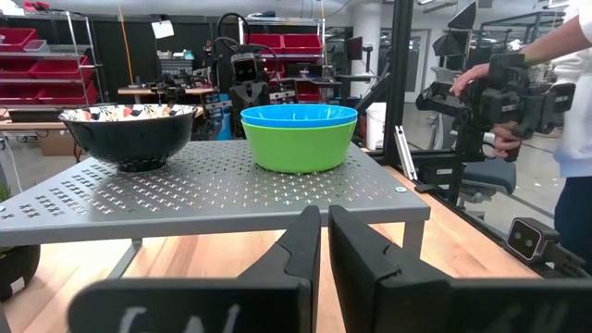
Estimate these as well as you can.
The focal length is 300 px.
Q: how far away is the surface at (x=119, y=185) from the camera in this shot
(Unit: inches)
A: 10.1 in
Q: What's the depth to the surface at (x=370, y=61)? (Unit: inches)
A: 150.9 in
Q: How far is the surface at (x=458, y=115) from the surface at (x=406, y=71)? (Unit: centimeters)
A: 22.9 cm
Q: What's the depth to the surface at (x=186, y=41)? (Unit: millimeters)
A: 4326 mm
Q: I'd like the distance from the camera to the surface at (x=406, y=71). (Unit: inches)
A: 28.7 in
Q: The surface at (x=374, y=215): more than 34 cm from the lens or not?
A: No
